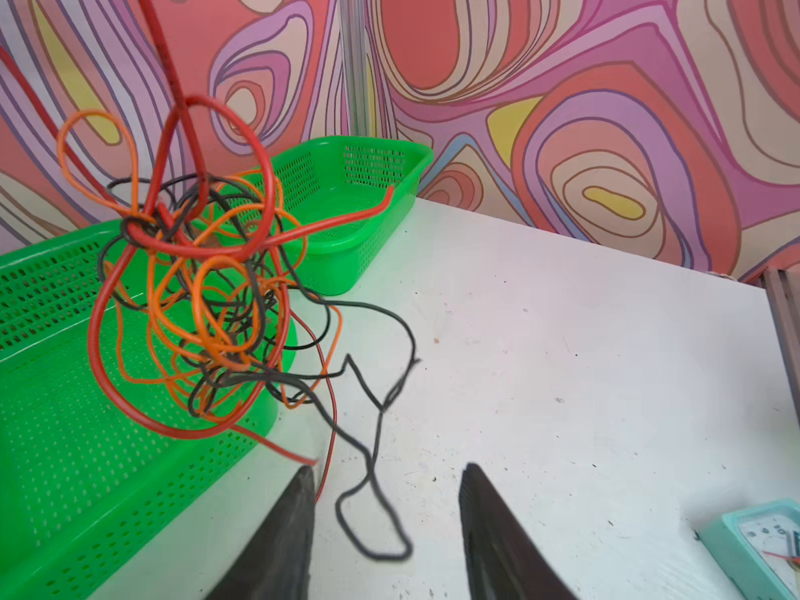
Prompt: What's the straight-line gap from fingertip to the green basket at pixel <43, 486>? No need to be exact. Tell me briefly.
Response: I estimate 0.35 m.

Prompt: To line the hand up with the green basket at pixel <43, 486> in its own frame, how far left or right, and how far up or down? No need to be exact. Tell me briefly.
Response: Shift 0.29 m left and 0.17 m down.

